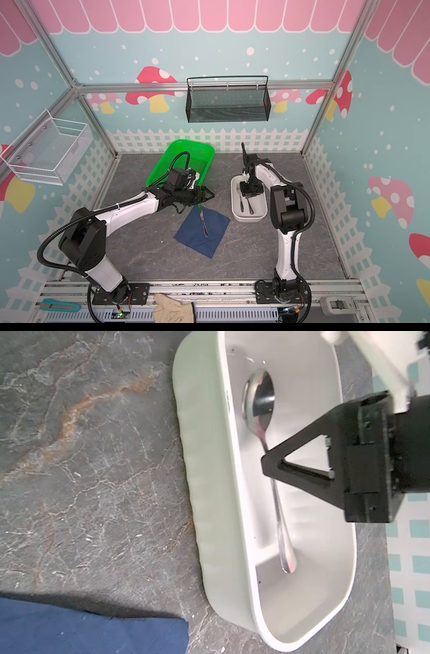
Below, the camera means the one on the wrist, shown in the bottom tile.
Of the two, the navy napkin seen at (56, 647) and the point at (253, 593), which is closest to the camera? The navy napkin seen at (56, 647)
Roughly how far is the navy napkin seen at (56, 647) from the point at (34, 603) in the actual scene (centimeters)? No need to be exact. About 3 centimeters
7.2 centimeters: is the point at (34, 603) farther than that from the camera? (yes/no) Yes
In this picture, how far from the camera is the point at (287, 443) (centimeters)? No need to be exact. About 26 centimeters
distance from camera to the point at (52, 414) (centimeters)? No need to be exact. About 20 centimeters
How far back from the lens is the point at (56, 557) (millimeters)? About 190 millimeters
